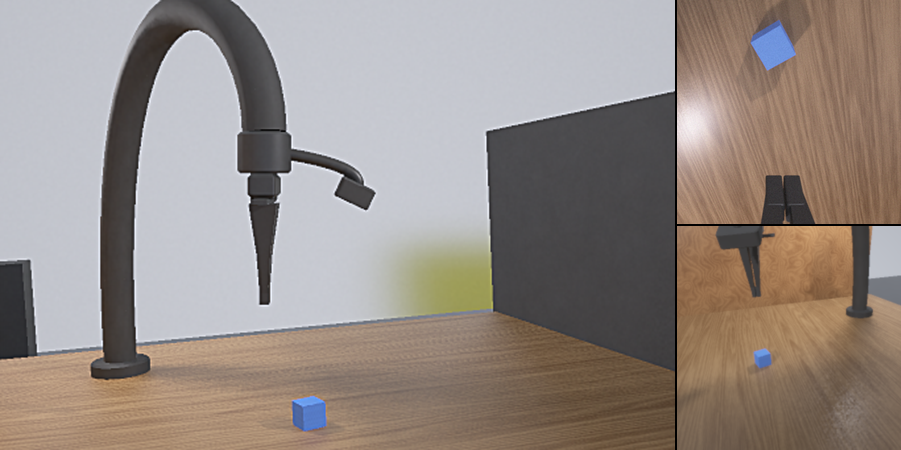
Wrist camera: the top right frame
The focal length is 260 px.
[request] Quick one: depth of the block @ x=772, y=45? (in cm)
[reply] approximately 22 centimeters
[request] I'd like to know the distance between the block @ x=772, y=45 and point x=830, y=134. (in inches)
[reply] approximately 5 inches
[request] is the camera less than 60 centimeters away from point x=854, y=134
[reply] yes
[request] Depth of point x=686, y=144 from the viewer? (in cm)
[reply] approximately 30 centimeters
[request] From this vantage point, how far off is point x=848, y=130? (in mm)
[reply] approximately 301 millimeters
